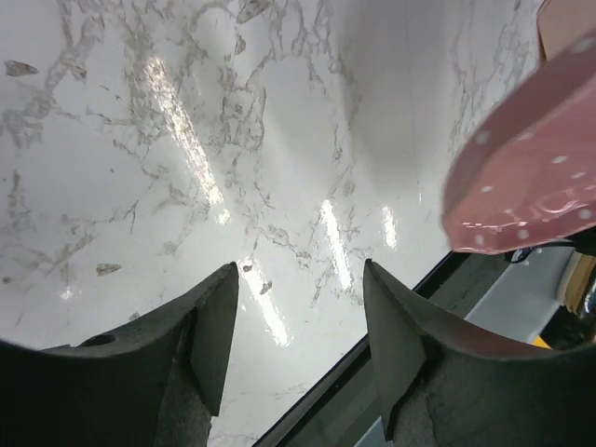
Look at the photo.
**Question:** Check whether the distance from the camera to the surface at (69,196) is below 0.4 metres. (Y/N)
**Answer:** Y

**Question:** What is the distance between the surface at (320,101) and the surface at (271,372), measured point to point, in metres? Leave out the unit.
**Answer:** 0.206

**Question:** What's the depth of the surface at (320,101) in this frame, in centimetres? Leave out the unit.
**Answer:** 22.3

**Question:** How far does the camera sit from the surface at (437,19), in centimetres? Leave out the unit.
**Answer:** 26.6

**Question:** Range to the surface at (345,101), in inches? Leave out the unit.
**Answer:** 9.3

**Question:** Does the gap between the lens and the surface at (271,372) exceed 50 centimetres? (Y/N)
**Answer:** N

